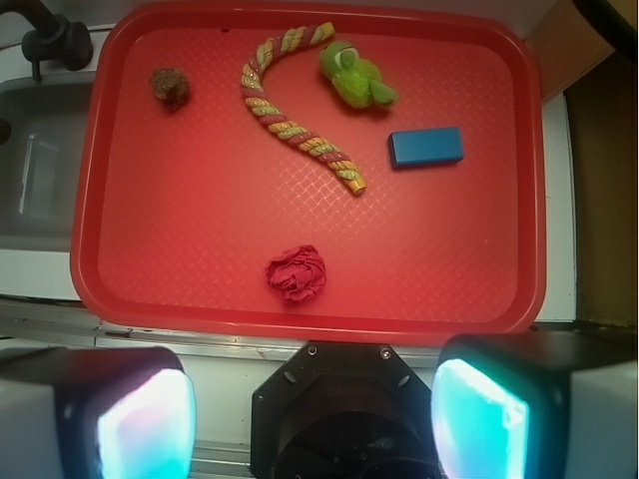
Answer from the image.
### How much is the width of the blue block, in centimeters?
Somewhere near 3 cm.

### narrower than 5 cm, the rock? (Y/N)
Y.

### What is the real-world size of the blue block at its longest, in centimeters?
I'd say 6 cm.

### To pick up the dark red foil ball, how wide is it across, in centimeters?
Around 4 cm across.

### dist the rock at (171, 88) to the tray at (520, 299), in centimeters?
Approximately 36 cm.

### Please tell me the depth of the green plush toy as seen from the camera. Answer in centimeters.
26 cm.

